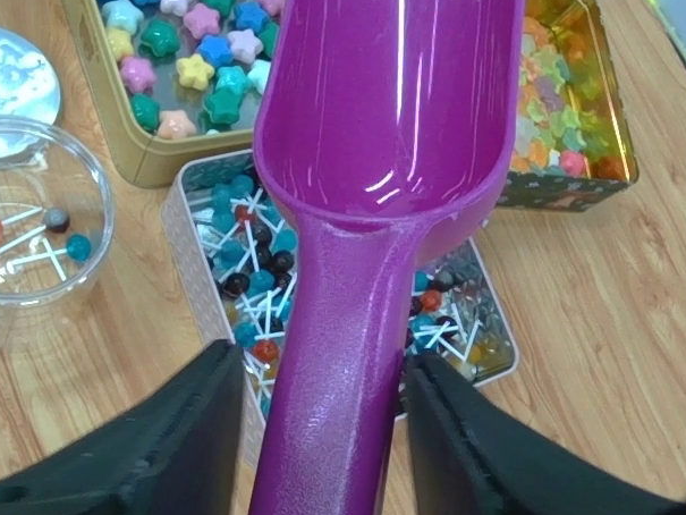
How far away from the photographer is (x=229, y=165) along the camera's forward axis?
428 mm

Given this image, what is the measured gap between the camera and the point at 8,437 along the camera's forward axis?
36.3 centimetres

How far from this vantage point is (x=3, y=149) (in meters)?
0.400

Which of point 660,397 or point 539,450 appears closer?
point 539,450

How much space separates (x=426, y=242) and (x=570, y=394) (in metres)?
0.412

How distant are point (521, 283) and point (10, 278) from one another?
341 millimetres

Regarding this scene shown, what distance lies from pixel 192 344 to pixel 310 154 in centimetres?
26.8

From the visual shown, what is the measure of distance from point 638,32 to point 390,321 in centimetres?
64.8

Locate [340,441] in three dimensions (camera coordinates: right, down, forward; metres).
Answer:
(0.000, 0.032, 0.124)

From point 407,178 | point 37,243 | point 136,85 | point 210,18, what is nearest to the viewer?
point 407,178

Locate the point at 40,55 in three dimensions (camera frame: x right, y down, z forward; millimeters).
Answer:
(-178, -118, 426)

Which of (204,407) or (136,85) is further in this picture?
(136,85)

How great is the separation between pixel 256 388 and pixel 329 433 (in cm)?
29.6

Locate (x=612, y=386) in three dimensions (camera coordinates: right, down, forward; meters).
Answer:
(0.198, 0.095, 0.537)

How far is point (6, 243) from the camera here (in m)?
0.385

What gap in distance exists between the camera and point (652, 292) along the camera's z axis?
58.4cm

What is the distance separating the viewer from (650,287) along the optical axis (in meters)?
0.585

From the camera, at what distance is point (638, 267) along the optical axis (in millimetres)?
587

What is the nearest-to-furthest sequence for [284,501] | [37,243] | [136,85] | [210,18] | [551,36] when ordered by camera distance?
1. [284,501]
2. [37,243]
3. [136,85]
4. [210,18]
5. [551,36]

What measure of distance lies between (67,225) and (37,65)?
0.100 metres

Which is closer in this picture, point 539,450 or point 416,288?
point 539,450

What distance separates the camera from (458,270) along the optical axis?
1.578ft

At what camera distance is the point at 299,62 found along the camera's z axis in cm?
18.3
